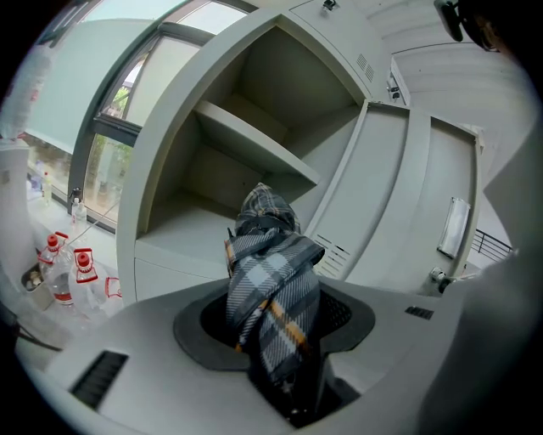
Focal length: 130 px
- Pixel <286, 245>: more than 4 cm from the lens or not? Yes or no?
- yes
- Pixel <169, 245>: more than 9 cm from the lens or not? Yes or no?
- yes
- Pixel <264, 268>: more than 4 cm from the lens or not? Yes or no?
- yes
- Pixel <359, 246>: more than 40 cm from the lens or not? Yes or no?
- no
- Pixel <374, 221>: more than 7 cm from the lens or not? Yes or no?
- yes
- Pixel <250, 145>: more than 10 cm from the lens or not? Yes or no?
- yes
